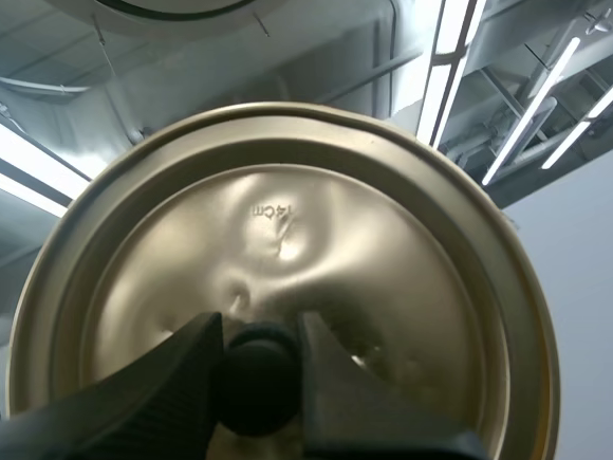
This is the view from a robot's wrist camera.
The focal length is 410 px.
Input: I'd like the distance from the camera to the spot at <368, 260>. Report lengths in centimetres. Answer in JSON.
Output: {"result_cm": 14.5}
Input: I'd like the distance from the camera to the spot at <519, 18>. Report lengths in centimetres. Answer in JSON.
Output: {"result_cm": 243.5}
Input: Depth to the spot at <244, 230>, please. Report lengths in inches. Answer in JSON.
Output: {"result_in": 5.9}
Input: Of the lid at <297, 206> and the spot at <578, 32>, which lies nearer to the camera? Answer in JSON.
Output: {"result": "lid at <297, 206>"}
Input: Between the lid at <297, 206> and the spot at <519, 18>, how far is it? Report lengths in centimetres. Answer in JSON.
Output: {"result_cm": 290.5}
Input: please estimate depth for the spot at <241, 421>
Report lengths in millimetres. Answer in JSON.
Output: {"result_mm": 112}
